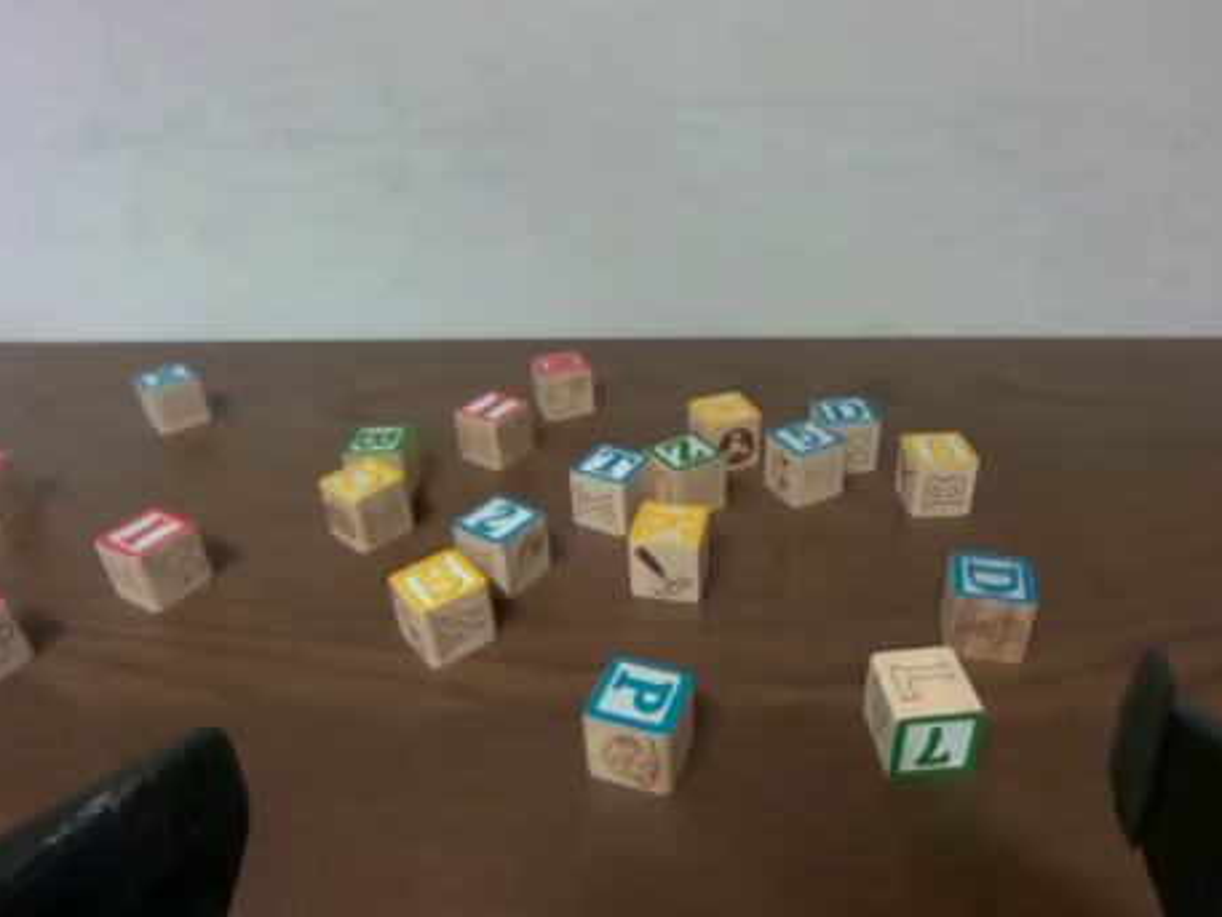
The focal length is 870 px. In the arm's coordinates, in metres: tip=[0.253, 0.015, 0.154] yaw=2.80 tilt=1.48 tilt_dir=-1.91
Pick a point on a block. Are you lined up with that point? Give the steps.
Block: pixel (637, 717)
Going straight down, the gripper lands: below the image
Gap right in the image ≈ -0.015 m
Gap up in the image ≈ 0.141 m
Image right, in the arm's axes = (cos(yaw), sin(yaw)) = (cos(2.80), sin(2.80)) = (-0.942, 0.335)
Image up, in the arm's axes = (-sin(yaw), cos(yaw)) = (-0.335, -0.942)
Move = gap right × image right + gap up × image up = -0.015 × (-0.942, 0.335) + 0.141 × (-0.335, -0.942) = (-0.033, -0.138) m
Goal = tip + move = (0.253, 0.015) + (-0.033, -0.138) = (0.220, -0.123) m
Length of the move = √((-0.033)² + (-0.138)²) = 0.142 m
Lined up (within 0.02 m)? 0.142 ≥ 0.02, so no
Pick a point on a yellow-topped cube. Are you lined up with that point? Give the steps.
Yellow-topped cube: pixel (667, 536)
Going straight down, the gripper lands: below the image
Gap right in the image ≈ -0.006 m
Gap up in the image ≈ 0.242 m
Image right, in the arm's axes = (cos(yaw), sin(yaw)) = (cos(2.80), sin(2.80)) = (-0.942, 0.335)
Image up, in the arm's axes = (-sin(yaw), cos(yaw)) = (-0.335, -0.942)
Move = gap right × image right + gap up × image up = -0.006 × (-0.942, 0.335) + 0.242 × (-0.335, -0.942) = (-0.075, -0.230) m
Goal = tip + move = (0.253, 0.015) + (-0.075, -0.230) = (0.178, -0.215) m
Length of the move = √((-0.075)² + (-0.230)²) = 0.242 m
Lined up (within 0.02 m)? 0.242 ≥ 0.02, so no
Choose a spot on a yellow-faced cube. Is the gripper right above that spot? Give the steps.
Yellow-faced cube: pixel (442, 597)
Going straight down, the gripper lands: below the image
Gap right in the image ≈ -0.093 m
Gap up in the image ≈ 0.204 m
Image right, in the arm's axes = (cos(yaw), sin(yaw)) = (cos(2.80), sin(2.80)) = (-0.942, 0.335)
Image up, in the arm's axes = (-sin(yaw), cos(yaw)) = (-0.335, -0.942)
Move = gap right × image right + gap up × image up = -0.093 × (-0.942, 0.335) + 0.204 × (-0.335, -0.942) = (0.019, -0.223) m
Goal = tip + move = (0.253, 0.015) + (0.019, -0.223) = (0.272, -0.208) m
Length of the move = √(0.019² + (-0.223)²) = 0.224 m
Lined up (within 0.02 m)? 0.224 ≥ 0.02, so no
